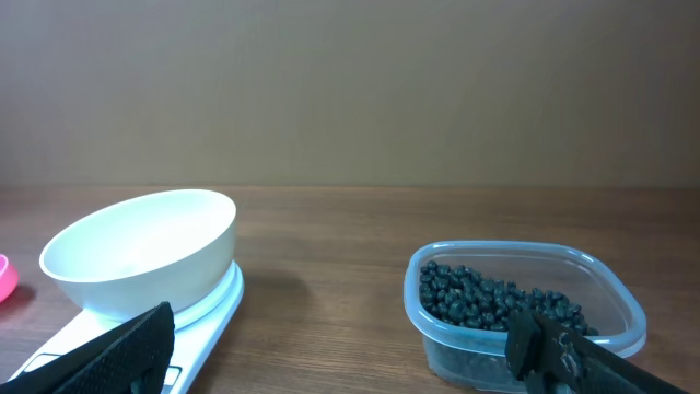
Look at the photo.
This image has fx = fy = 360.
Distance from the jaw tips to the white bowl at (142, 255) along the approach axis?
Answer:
25 cm
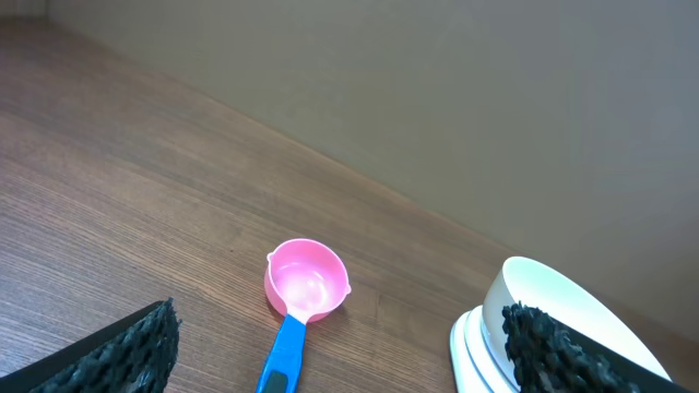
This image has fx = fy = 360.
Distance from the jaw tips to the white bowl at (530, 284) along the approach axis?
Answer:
24 cm
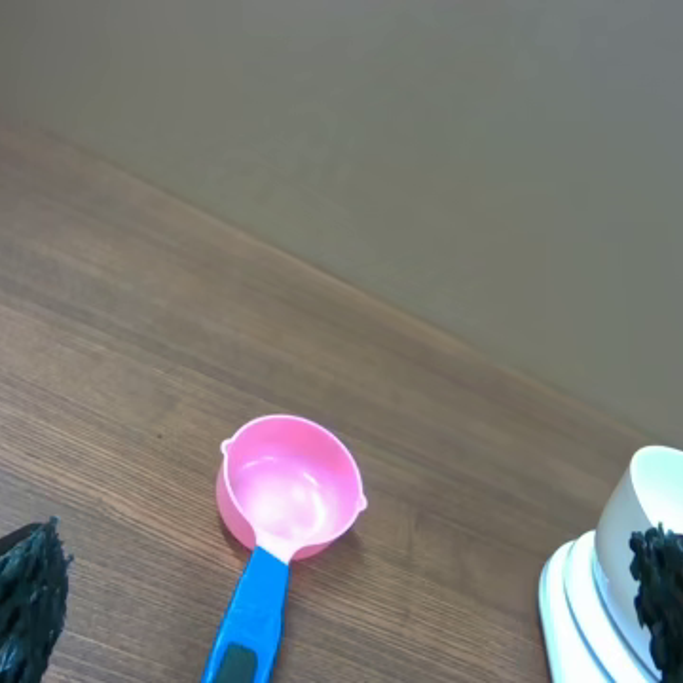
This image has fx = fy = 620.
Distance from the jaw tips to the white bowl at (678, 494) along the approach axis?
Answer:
24 cm
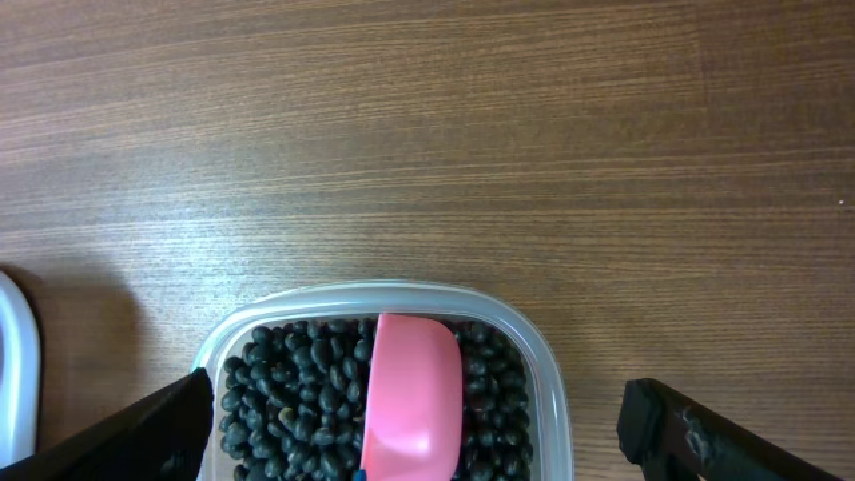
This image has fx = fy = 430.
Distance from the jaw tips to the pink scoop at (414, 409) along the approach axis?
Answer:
4 cm
